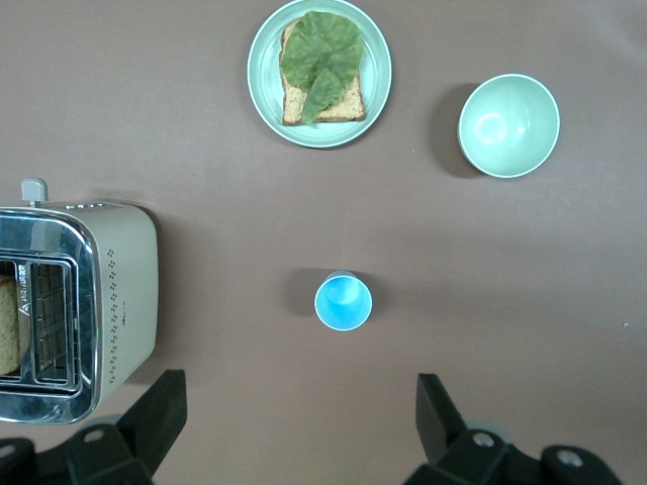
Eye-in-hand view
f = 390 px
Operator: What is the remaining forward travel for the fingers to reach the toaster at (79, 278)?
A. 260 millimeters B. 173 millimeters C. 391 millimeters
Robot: A.
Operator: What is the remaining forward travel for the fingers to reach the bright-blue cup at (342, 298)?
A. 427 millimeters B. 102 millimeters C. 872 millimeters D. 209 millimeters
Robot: A.
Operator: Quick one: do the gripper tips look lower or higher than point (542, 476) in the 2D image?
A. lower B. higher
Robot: B.
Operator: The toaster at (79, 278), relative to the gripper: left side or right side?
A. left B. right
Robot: A.
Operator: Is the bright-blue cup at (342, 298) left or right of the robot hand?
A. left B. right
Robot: B.
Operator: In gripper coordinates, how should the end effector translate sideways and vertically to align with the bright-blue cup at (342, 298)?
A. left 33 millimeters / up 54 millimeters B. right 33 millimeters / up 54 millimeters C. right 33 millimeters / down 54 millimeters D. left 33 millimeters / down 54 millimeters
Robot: C.
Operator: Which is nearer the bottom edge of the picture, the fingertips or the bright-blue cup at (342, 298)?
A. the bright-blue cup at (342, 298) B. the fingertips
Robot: B.
